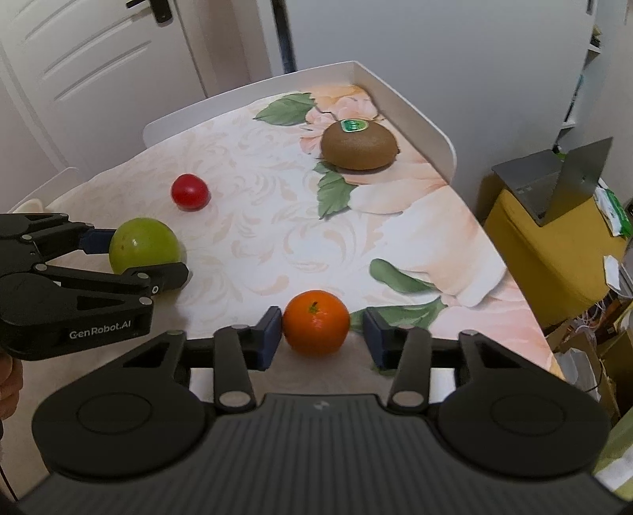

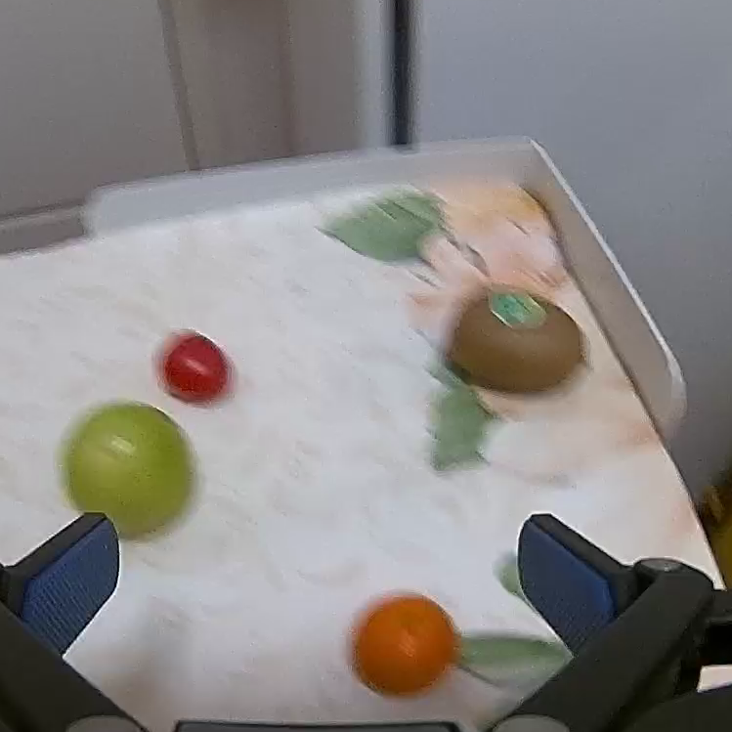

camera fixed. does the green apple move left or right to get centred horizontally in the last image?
right
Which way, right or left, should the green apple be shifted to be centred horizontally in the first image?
right
